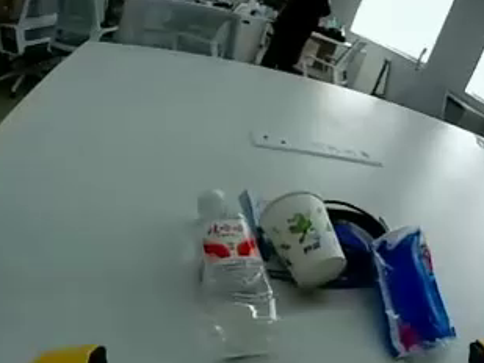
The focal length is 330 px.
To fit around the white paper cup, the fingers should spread 5.6 cm.
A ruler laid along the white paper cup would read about 9.7 cm.
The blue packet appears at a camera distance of 30.7 cm.
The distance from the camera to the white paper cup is 31.4 cm.
